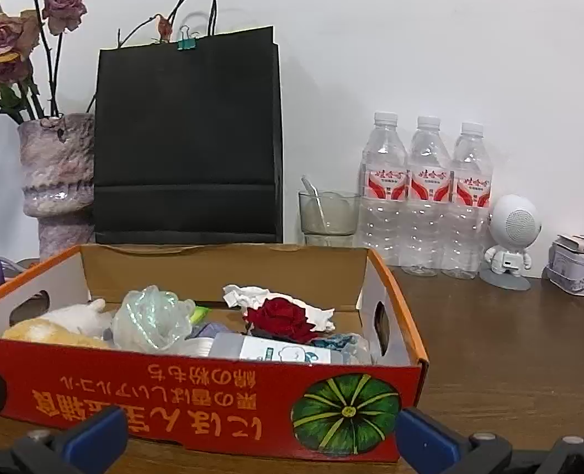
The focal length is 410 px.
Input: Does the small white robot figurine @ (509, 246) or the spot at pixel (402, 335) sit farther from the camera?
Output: the small white robot figurine @ (509, 246)
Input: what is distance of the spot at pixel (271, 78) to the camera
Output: 0.48 m
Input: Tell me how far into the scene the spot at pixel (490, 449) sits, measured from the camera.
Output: 0.07 m
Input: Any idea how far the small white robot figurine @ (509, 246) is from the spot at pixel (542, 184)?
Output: 0.14 m
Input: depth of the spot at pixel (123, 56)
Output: 0.50 m
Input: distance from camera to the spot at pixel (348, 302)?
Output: 0.43 m
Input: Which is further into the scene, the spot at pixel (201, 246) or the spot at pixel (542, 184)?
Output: the spot at pixel (542, 184)
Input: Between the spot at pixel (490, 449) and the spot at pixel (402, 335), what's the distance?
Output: 0.18 m
